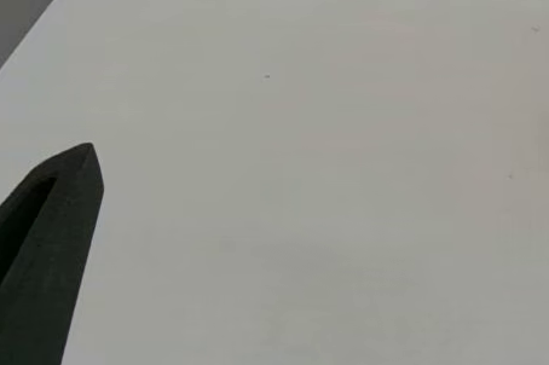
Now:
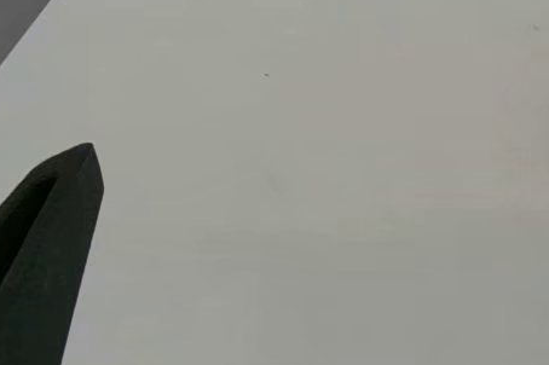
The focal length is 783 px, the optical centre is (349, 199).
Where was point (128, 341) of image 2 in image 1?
[128, 342]
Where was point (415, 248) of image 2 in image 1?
[414, 249]
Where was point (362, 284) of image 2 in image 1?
[361, 285]
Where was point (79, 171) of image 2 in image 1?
on the gripper
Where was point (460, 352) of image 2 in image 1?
[458, 352]
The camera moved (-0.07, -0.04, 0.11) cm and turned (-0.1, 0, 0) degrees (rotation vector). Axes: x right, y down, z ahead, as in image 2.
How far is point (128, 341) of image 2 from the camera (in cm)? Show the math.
Match in image 1: (128, 342)
Lens distortion: small
Corrected for the turn = (128, 342) rotated by (0.1, 0, 0) degrees = (128, 341)
Parallax in x = 128 - 128 = 0 px, too small to triangulate
Depth ~ 34.6 cm
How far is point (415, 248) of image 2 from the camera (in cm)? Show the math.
Match in image 1: (414, 249)
Lens distortion: small
Corrected for the turn = (414, 249) rotated by (0.1, 0, 0) degrees = (414, 248)
Parallax in x = 414 - 415 = -1 px, too small to triangulate
Depth ~ 40.7 cm
